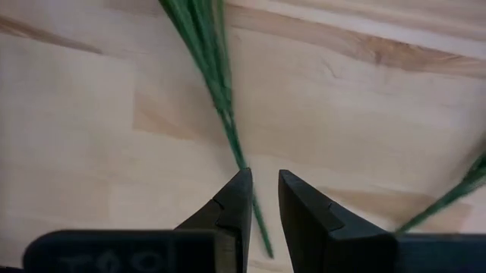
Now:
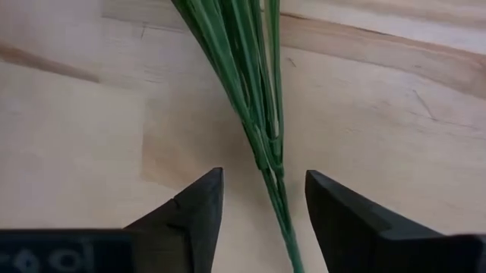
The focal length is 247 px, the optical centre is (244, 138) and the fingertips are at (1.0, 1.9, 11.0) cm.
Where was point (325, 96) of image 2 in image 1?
[262, 61]
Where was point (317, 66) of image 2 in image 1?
[255, 40]
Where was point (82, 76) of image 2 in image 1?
[86, 49]
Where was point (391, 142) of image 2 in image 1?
[309, 94]
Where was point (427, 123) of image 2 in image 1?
[331, 79]
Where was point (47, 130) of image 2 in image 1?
[55, 92]
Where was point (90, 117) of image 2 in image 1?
[92, 81]
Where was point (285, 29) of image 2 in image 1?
[232, 15]
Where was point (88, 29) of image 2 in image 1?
[92, 14]
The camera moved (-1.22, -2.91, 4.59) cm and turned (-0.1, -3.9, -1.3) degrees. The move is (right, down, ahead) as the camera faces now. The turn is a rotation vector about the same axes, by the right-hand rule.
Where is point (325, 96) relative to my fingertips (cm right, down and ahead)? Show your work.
Same point in image 1: (262, 61)
Lens distortion: small
With the camera's turn undone = (262, 61) rotated by (0.1, 3.9, 1.3) degrees = (281, 61)
Shift in x = 281 − 325 = -44 px
Pixels from centre = 281 − 244 = 37 px
Depth = (focal length × move right − pixels from centre × move ahead) / shift = (247 × (-1.22) − 37 × 4.59) / (-44) = (-301.34 − 169.83) / (-44) = -471.17 / (-44) = 10.7 cm
Right of the camera = (x − centre x) × depth / focal length = (325 − 244) × 10.7 / 247 = 3.5 cm
Down from the camera = (y − centre y) × depth / focal length = (96 − 138) × 10.7 / 247 = -1.8 cm
Offset = (right, down, depth) − fingertips = (3.5, -1.8, 10.7) − (1.0, 1.9, 11.0) = (2.5, -3.7, -0.3) cm
Is that point where the fingertips would close? no
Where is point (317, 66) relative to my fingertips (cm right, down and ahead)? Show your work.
Same point in image 1: (255, 40)
Lens distortion: small
With the camera's turn undone = (255, 40) rotated by (0.1, 3.9, 1.3) degrees = (274, 39)
Shift in x = 274 − 317 = -43 px
Pixels from centre = 274 − 244 = 30 px
Depth = (focal length × move right − pixels from centre × move ahead) / shift = (247 × (-1.22) − 30 × 4.59) / (-43) = (-301.34 − 137.7) / (-43) = -439.04 / (-43) = 10.2 cm
Right of the camera = (x − centre x) × depth / focal length = (317 − 244) × 10.2 / 247 = 3.0 cm
Down from the camera = (y − centre y) × depth / focal length = (66 − 138) × 10.2 / 247 = -3.0 cm
Offset = (right, down, depth) − fingertips = (3.0, -3.0, 10.2) − (1.0, 1.9, 11.0) = (2.0, -4.9, -0.8) cm
Is that point where the fingertips would close? no
